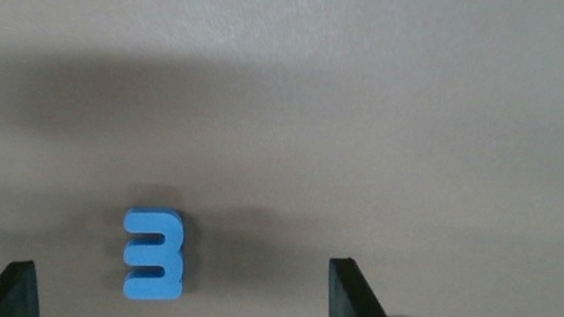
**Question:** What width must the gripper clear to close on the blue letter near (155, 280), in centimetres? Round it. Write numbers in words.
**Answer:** Two centimetres.

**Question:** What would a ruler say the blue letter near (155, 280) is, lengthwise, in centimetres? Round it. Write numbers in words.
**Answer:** Four centimetres.

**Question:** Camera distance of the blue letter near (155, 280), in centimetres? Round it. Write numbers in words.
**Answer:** Twenty centimetres.

